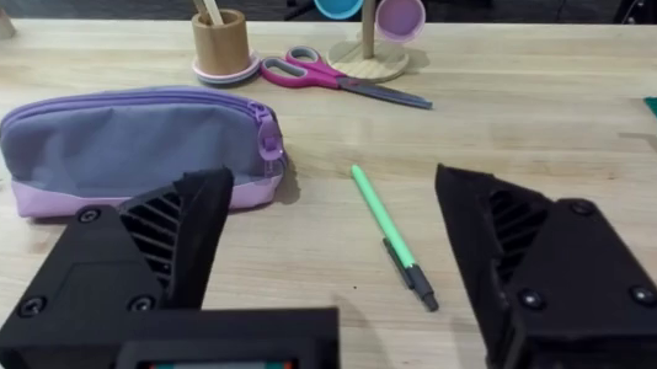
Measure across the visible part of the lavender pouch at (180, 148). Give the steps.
True size ≈ 21.5 cm
Opposite edges: (2, 157), (284, 143)
Apparent size = sqrt((284 - 2)^2 + (157 - 143)^2) = 282 px
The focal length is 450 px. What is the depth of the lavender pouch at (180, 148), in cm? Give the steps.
Distance = focal length * true size / apparent size = 450 * 21.5 / 282 = 34.3 cm
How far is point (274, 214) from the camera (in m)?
0.371
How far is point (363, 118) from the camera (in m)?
0.467
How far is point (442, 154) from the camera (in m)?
0.423
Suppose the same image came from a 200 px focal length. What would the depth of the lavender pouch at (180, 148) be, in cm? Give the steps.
Distance = focal length * true size / apparent size = 200 * 21.5 / 282 = 15.2 cm
